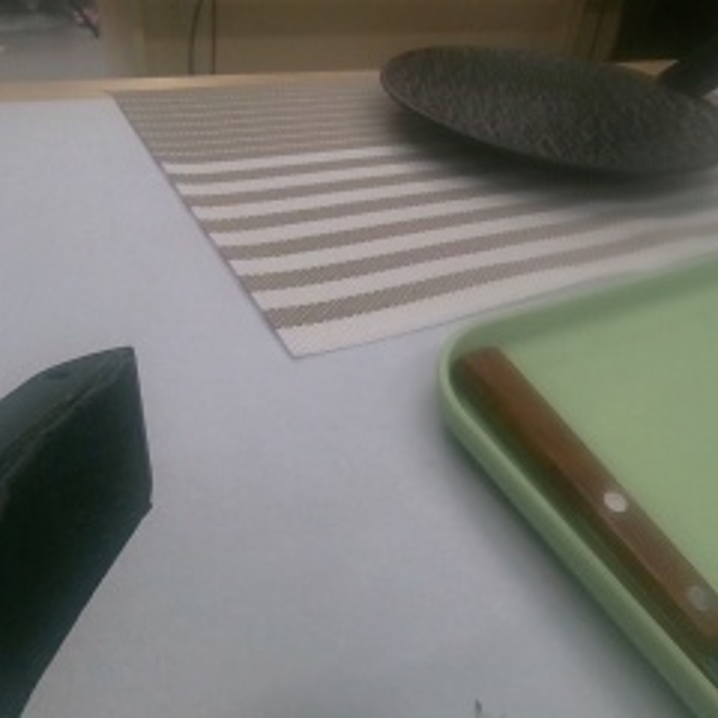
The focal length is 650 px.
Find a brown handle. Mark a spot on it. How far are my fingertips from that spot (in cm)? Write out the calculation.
Where the fingertips would meet: at (456, 396), depth ~ 11.2 cm
Brown handle: at (677, 593), depth ~ 13.9 cm
Forward = object depth - fingertip depth = 13.9 - 11.2 = 2.7 cm
Right of the fingertips ~ 5.0 cm
Down from the fingertips ~ 4.4 cm
Straight-line distance = sqrt(forward**2 + right**2 + down**2) = sqrt(2.7**2 + 5.0**2 + 4.4**2) = 7.2 cm
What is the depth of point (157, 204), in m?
0.267
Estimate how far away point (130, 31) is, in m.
1.385
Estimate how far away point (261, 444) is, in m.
0.173
